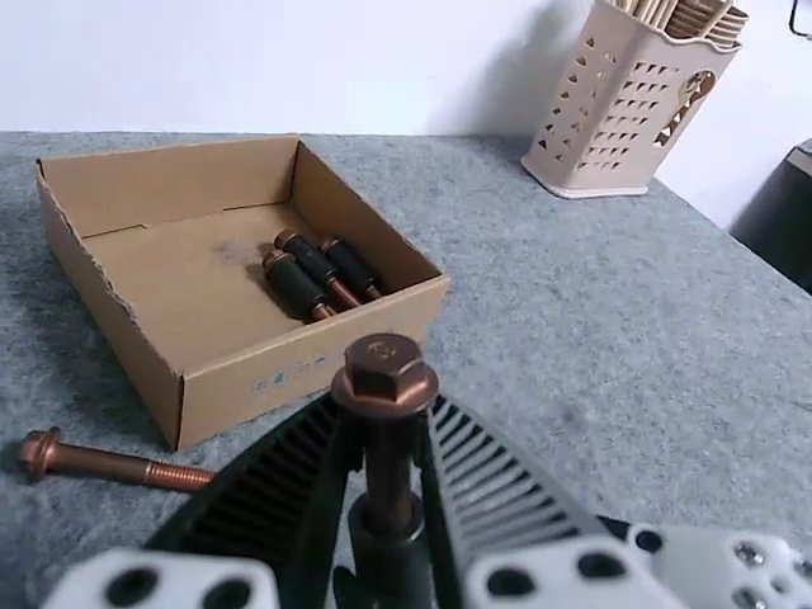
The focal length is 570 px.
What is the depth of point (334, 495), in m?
0.10
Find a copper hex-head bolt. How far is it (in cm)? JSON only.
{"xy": [385, 383], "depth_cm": 10.5}
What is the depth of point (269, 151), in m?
0.36
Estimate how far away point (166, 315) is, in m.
0.29
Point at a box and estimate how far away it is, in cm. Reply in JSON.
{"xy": [159, 231], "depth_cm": 33.9}
